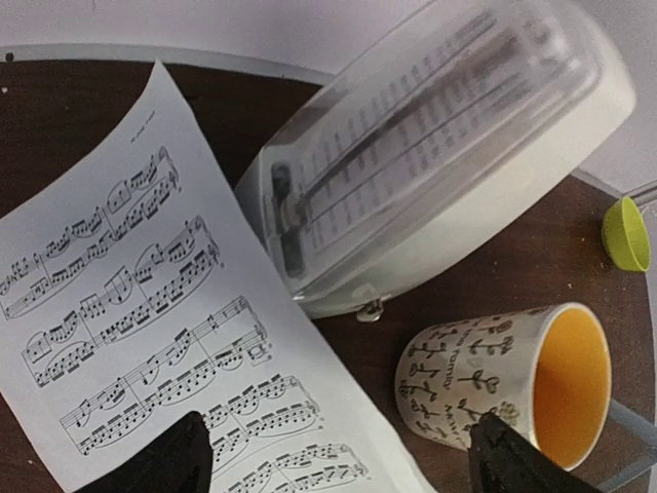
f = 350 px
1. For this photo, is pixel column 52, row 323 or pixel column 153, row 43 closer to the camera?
Closer: pixel column 52, row 323
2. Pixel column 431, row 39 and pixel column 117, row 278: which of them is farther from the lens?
Pixel column 117, row 278 is farther.
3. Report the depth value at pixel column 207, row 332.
Approximately 0.177 meters.
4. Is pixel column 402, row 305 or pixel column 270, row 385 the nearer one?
I'd say pixel column 270, row 385.
